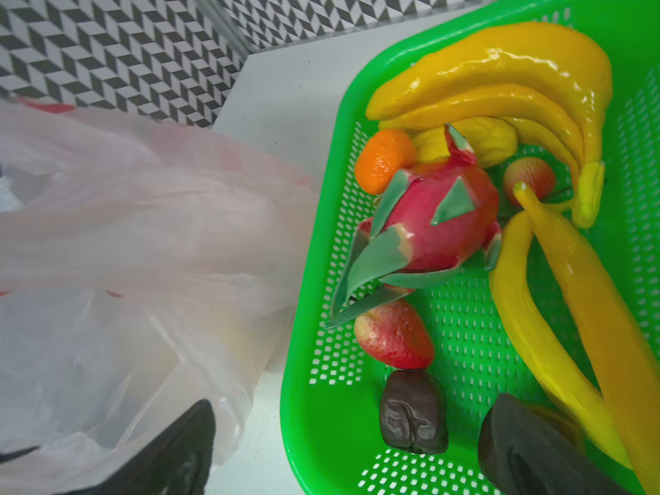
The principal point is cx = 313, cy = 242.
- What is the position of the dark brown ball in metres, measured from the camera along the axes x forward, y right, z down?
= (0.207, 0.052, 0.107)
